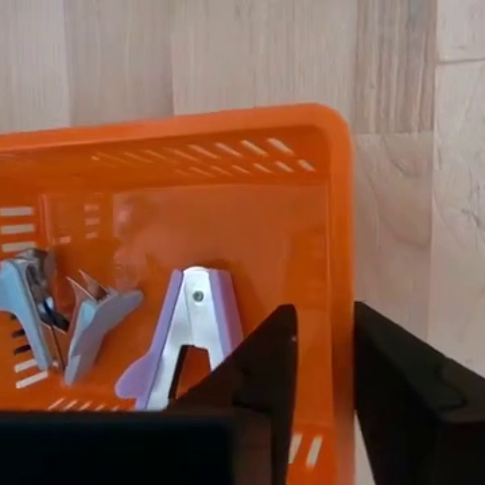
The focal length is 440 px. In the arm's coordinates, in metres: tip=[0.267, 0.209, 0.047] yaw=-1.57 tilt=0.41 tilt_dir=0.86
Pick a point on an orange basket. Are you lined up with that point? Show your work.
Orange basket: at (125, 148)
Spot straight below the gripper: (349, 285)
Gap right in the image ≈ -0.048 m
Gap up in the image ≈ 0.043 m
Image right, in the arm's axes = (cos(yaw), sin(yaw)) = (cos(-1.57), sin(-1.57)) = (0.001, -1.000)
Image up, in the arm's axes = (-sin(yaw), cos(yaw)) = (1.000, 0.001)
Move = gap right × image right + gap up × image up = -0.048 × (0.001, -1.000) + 0.043 × (1.000, 0.001) = (0.043, 0.048) m
Goal = tip + move = (0.267, 0.209) + (0.043, 0.048) = (0.310, 0.257) m
Distance to move = √(0.043² + 0.048²) = 0.064 m
Lined up (within 0.02 m)? 0.064 ≥ 0.02, so no
